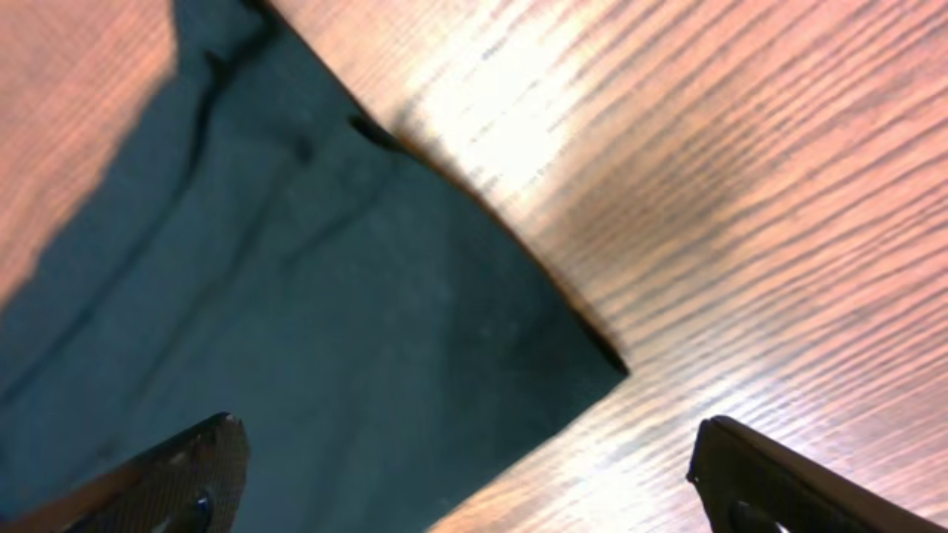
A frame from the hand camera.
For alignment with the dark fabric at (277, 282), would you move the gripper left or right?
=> left
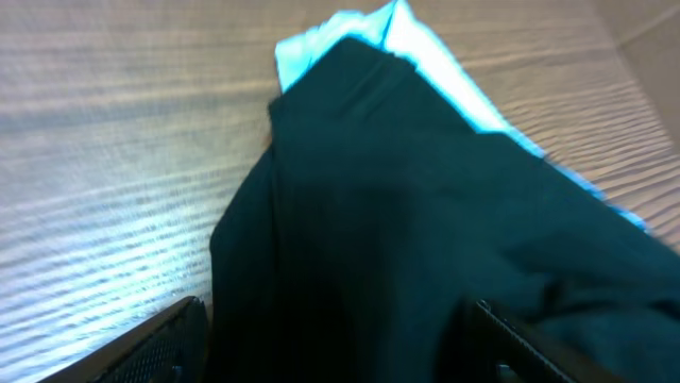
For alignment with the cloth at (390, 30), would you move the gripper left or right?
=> right
